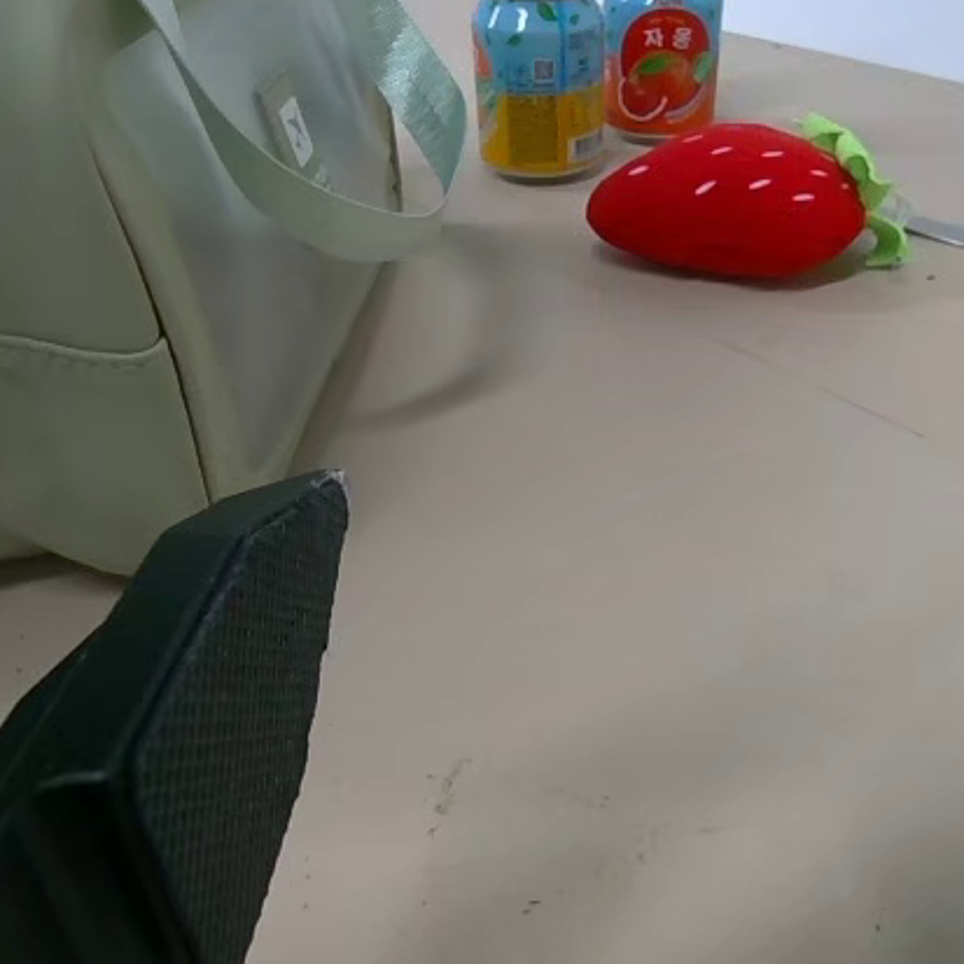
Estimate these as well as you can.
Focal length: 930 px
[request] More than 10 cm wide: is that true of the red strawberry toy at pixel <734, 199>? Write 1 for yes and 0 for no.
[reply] 0
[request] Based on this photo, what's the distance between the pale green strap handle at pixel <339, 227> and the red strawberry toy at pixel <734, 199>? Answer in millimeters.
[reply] Straight line: 167 mm.
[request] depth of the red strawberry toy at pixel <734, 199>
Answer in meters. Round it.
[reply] 0.34 m.
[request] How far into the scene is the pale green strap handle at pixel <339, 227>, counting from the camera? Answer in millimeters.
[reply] The depth is 222 mm.
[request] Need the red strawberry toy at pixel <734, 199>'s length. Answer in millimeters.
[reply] It comes to about 116 mm.
